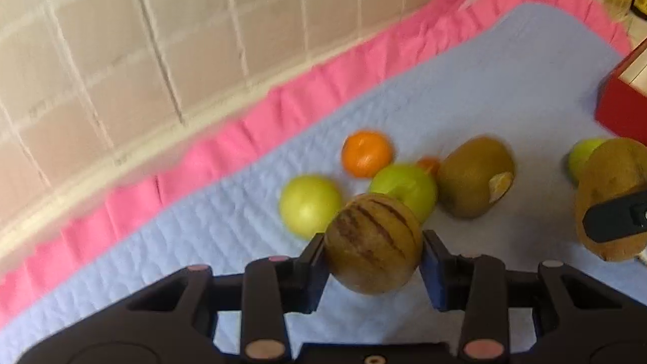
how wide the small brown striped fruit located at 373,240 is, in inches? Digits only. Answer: 1.4
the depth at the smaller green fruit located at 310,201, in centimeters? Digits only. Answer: 24.6
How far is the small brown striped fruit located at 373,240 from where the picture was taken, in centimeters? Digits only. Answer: 12.8
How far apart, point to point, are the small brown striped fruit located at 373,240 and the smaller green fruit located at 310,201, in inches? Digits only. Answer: 4.9
